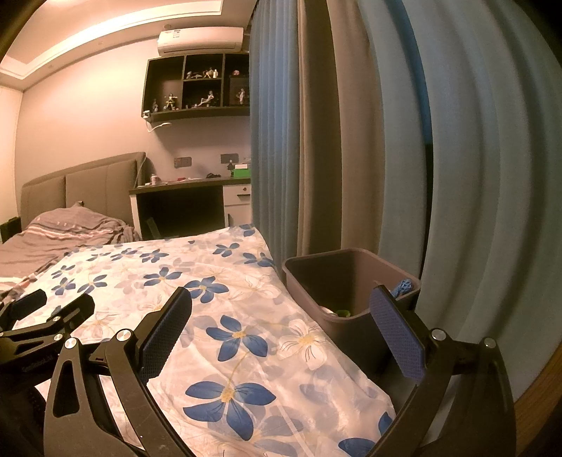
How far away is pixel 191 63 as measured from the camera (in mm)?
1443

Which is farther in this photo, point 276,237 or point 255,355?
point 276,237

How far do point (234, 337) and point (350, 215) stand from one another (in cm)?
41.3

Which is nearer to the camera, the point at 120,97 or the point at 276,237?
the point at 276,237

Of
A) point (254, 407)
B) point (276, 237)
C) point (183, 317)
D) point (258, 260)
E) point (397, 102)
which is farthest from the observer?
point (276, 237)

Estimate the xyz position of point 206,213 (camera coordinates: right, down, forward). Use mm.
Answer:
(-614, -133, 1721)

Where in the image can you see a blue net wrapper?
[402, 287]

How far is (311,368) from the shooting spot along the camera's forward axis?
232 millimetres

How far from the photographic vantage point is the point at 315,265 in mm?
508

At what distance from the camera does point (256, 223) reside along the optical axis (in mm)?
1481

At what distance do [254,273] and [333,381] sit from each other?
13.10 inches

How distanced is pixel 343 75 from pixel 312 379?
635 mm

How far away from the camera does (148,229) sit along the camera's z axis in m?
1.545

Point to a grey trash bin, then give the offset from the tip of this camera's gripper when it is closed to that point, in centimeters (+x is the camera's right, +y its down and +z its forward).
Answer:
(344, 278), offset (16.9, 9.1, 42.1)

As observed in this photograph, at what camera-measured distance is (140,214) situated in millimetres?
1418

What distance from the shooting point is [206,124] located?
1.847 m

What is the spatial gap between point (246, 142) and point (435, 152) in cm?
198.5

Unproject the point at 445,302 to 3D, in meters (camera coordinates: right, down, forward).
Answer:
(0.289, 0.126, 0.283)

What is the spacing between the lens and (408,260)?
0.406 m
